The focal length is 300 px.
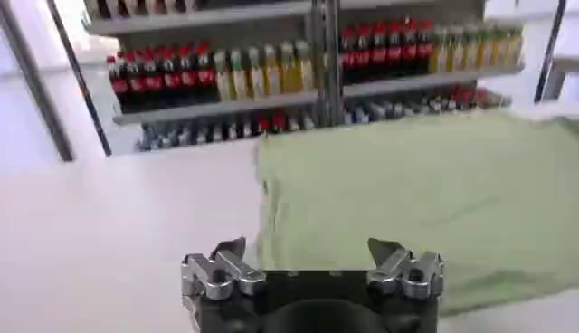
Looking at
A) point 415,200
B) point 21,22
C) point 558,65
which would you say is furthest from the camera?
point 21,22

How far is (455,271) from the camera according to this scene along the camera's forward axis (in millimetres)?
277

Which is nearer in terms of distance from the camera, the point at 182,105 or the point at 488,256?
the point at 488,256

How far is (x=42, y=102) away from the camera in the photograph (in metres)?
1.787

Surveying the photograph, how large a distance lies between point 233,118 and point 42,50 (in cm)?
121.1

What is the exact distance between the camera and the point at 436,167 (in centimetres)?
45.9

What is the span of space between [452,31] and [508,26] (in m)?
0.265

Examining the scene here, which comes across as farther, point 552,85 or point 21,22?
point 21,22

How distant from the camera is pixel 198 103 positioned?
1296 mm

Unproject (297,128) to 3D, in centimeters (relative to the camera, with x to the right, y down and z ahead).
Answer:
(3.2, -19.7, 139.3)

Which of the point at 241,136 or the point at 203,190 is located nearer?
the point at 203,190

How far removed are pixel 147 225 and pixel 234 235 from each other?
128 mm

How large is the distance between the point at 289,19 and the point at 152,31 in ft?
2.187

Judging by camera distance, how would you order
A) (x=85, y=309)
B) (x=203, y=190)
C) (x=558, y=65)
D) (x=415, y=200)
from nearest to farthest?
(x=85, y=309)
(x=415, y=200)
(x=203, y=190)
(x=558, y=65)

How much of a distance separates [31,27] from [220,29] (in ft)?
3.679

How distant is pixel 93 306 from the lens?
10.99 inches

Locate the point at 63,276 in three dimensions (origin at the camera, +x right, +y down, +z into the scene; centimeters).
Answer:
(-24.5, 11.5, 32.0)

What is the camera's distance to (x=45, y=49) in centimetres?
169.8

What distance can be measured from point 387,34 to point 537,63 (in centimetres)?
154.1

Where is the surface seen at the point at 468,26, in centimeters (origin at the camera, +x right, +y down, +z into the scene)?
(81.9, -66.1, 136.2)

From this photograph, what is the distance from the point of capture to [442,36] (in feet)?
4.335

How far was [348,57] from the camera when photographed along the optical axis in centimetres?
130.7

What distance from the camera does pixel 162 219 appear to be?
402 mm
